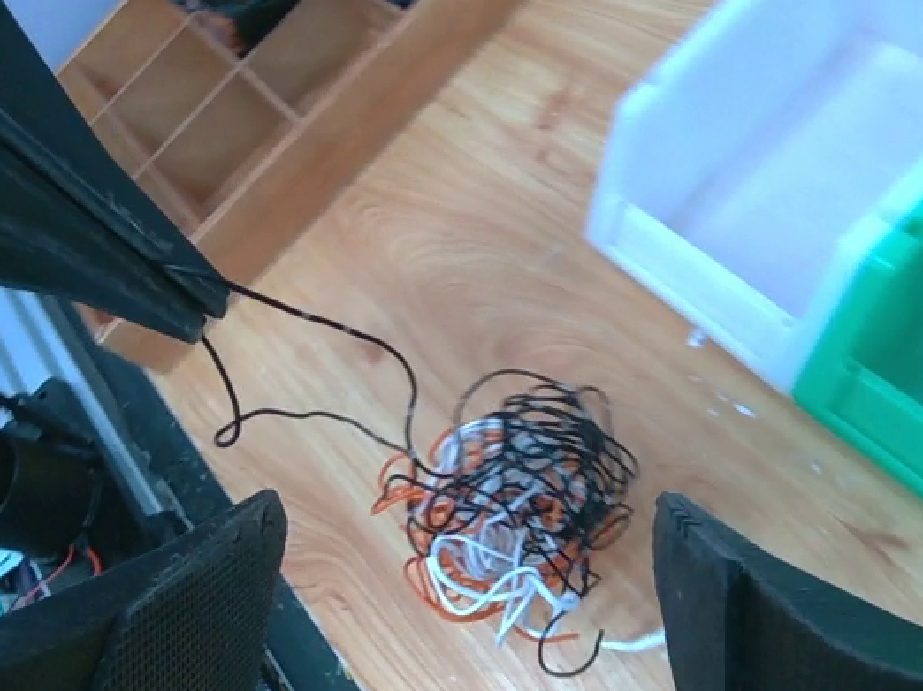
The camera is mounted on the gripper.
Would the wooden organiser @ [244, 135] remain out ahead of the end effector after it moves 0.2 m forward? (Y/N) Answer: Y.
teleop check: sideways distance from claw to the white bin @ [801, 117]? No need to be exact. Answer: 0.15 m to the right.
Ignoring left-right and up-down, how far ahead of the fingers along the gripper's axis is the white bin? No need to be exact. Answer: 0.26 m.
side-to-side offset of the wooden organiser from fingertips
No need to be exact. Answer: 0.16 m to the left.
